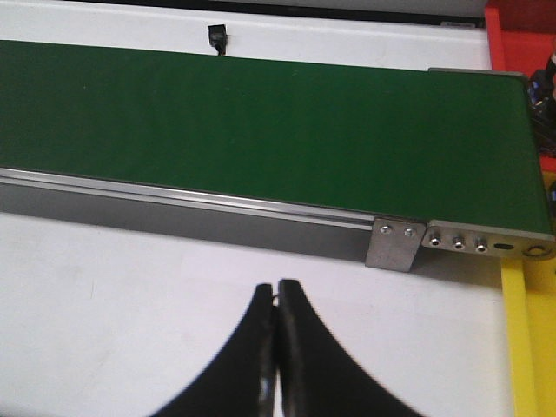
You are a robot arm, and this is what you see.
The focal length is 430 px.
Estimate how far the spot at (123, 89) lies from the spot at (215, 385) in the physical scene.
34.9 cm

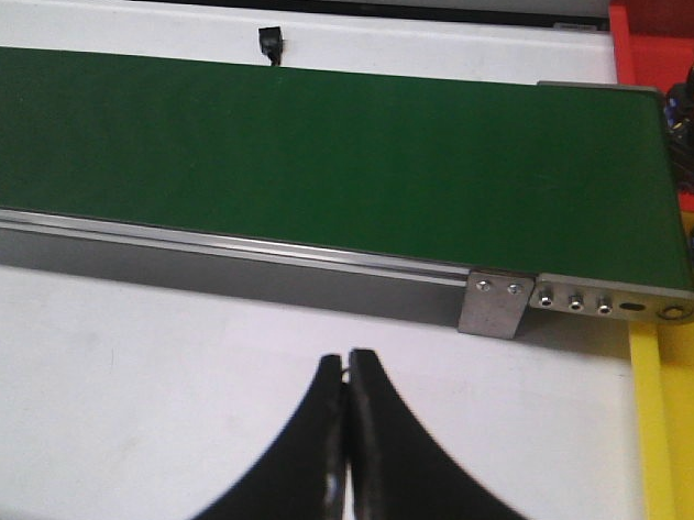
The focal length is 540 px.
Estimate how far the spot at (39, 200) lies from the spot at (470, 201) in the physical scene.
25.7 cm

